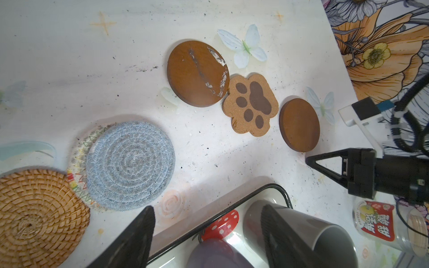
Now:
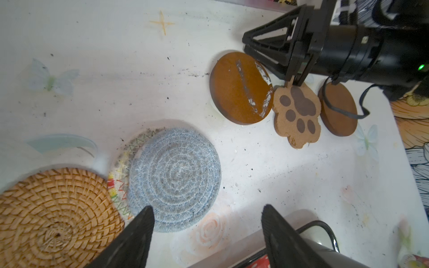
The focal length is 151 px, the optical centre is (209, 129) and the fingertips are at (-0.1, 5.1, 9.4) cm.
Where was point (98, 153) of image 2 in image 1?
[56, 153]
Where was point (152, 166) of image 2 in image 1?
[107, 158]
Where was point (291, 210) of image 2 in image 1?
[247, 178]
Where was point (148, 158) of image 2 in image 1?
[102, 151]
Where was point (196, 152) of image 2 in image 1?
[148, 140]
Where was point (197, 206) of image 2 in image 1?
[154, 186]
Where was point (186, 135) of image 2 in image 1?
[137, 127]
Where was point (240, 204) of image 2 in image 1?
[198, 179]
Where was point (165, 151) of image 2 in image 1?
[117, 143]
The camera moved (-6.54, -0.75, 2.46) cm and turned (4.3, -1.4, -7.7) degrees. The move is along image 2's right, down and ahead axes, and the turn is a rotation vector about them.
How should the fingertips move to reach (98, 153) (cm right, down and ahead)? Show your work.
Same point in image 1: (56, 153)
Lens distortion: small
Without the rotation = (56, 153) rotated by (-4.3, 1.4, 7.7) degrees = (59, 144)
Disparity in x = 59 − 98 = -39 px
Pixels from centre = 59 − 209 = -150 px
Depth = (focal length × move right − pixels from centre × move ahead) / disparity = (151 × (-6.54) − (-150) × 2.46) / (-39) = (-987.54 − (-369)) / (-39) = -618.54 / (-39) = 15.9 cm
Right of the camera = (x − centre x) × depth / focal length = (98 − 209) × 15.9 / 151 = -11.7 cm
Down from the camera = (y − centre y) × depth / focal length = (153 − 129) × 15.9 / 151 = 2.5 cm
From the fingertips = (right, down, depth) − fingertips = (-11.7, 2.5, 15.9) − (-0.1, 5.1, 9.4) = (-11.6, -2.6, 6.5) cm
Between the fingers? no
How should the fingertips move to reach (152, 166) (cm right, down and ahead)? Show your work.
Same point in image 1: (107, 158)
Lens distortion: small
Without the rotation = (107, 158) rotated by (-4.3, 1.4, 7.7) degrees = (107, 156)
Disparity in x = 107 − 152 = -45 px
Pixels from centre = 107 − 209 = -102 px
Depth = (focal length × move right − pixels from centre × move ahead) / disparity = (151 × (-6.54) − (-102) × 2.46) / (-45) = (-987.54 − (-250.92)) / (-45) = -736.62 / (-45) = 16.4 cm
Right of the camera ≈ -6.2 cm
Down from the camera ≈ 3.8 cm
From the fingertips = (right, down, depth) − fingertips = (-6.2, 3.8, 16.4) − (-0.1, 5.1, 9.4) = (-6.1, -1.3, 7.0) cm
Between the fingers? no
